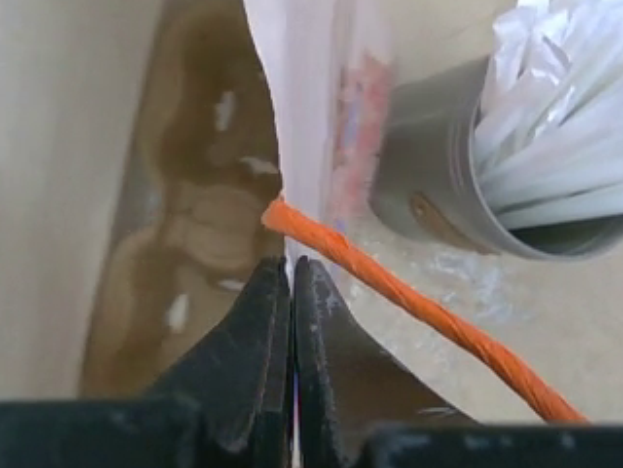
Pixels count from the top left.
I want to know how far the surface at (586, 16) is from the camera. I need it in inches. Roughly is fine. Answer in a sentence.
The depth at the surface at (586, 16) is 11 in.
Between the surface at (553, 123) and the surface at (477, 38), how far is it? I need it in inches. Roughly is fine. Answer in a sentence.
The direct distance between the surface at (477, 38) and the surface at (553, 123) works out to 9 in.
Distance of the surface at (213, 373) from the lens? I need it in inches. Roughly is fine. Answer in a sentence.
In camera coordinates, the surface at (213, 373) has a depth of 4 in.
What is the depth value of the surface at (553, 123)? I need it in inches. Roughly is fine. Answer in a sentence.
From the lens, the surface at (553, 123) is about 11 in away.
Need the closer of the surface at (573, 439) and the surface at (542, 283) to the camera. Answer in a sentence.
In the comparison between the surface at (573, 439) and the surface at (542, 283), the closer to the camera is the surface at (573, 439).
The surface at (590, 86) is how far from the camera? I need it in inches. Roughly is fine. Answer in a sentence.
The distance between the lens and the surface at (590, 86) is 11 in.
